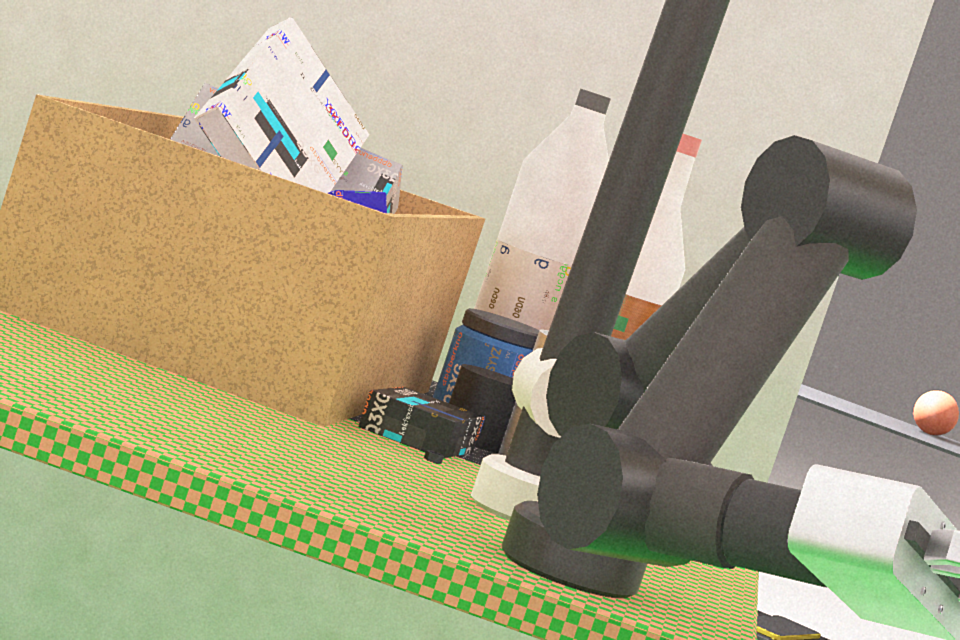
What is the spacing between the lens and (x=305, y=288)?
1843mm

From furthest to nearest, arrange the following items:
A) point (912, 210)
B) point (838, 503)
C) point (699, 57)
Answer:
point (699, 57) → point (912, 210) → point (838, 503)

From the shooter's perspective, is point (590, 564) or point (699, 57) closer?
point (590, 564)

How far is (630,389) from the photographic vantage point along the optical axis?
5.006 feet

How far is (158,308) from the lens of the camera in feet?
6.118

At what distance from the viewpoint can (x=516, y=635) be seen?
8.533 ft

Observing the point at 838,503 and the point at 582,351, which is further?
the point at 582,351

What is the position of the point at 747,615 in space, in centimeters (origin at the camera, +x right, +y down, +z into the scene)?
(18.3, 20.2, 164.8)

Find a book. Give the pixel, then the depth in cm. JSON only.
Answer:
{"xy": [284, 113], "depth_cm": 201.7}

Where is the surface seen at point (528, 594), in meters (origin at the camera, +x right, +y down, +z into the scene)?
(0.030, 0.171, 1.501)

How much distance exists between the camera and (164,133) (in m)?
2.190

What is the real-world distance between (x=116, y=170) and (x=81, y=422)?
14.41 inches

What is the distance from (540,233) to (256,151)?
1.103 ft

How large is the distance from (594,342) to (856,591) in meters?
0.306

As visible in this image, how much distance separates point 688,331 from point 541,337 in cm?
53.1

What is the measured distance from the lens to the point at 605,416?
1.526m

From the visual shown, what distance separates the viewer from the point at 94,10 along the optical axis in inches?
103.06

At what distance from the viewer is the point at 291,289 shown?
184.5 cm
